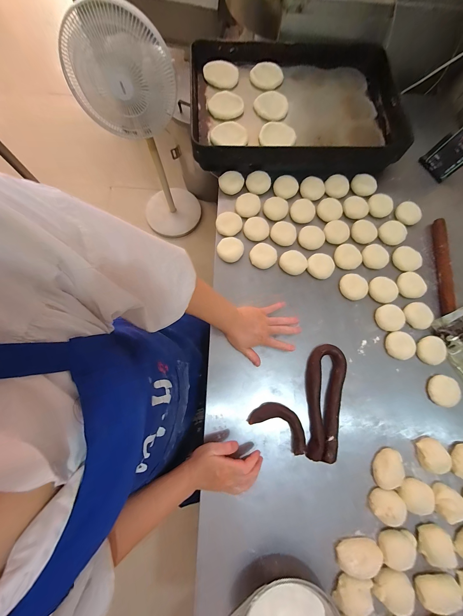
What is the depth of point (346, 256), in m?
0.60
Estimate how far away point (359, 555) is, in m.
0.42
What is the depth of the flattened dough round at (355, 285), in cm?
58.6
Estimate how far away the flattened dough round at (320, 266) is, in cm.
59.3
